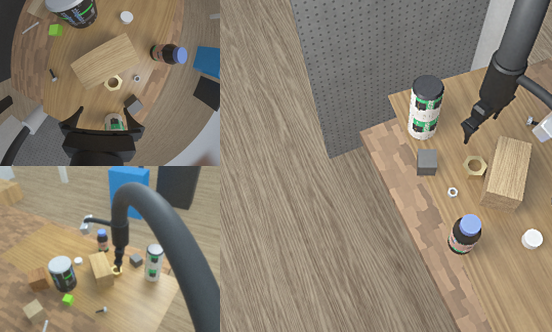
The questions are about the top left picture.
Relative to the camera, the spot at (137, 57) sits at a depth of 0.144 m.
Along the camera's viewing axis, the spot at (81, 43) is 0.189 m out.
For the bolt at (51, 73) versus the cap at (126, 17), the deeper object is the bolt.
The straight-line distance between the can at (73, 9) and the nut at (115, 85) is 0.179 m.
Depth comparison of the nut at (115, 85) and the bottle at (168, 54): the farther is the nut.
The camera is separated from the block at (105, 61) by 0.144 m.
